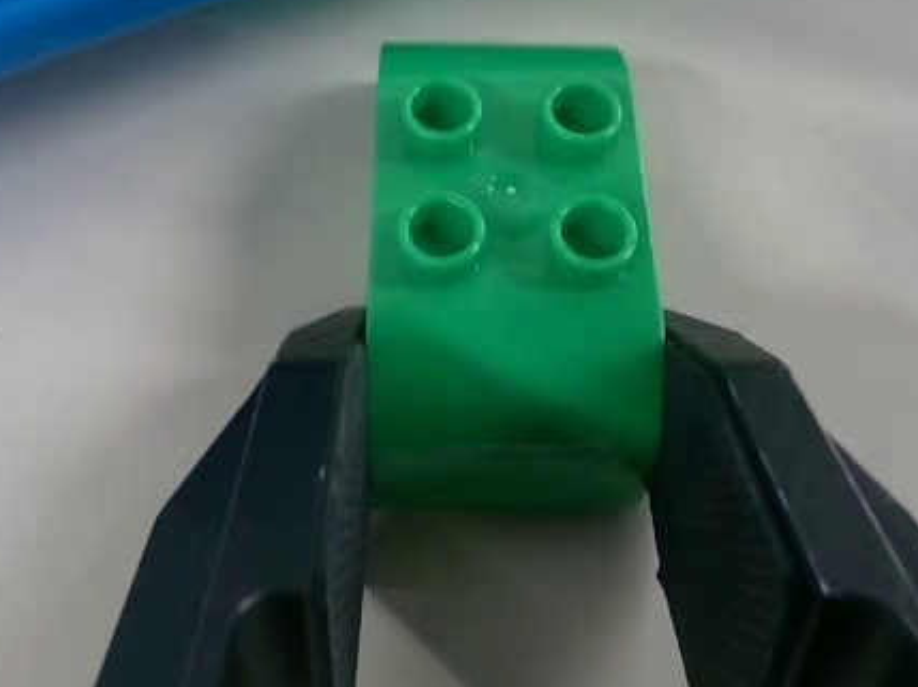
Prompt: Can you tell whether the green brick seen at column 514, row 266 is broader than 1cm?
Response: Yes.

Prompt: Report the depth value at the green brick seen at column 514, row 266.
Response: The green brick seen at column 514, row 266 sits about 9.0cm away.

Prompt: What size is the green brick seen at column 514, row 266 along its longest edge?
Response: About 5.7cm.

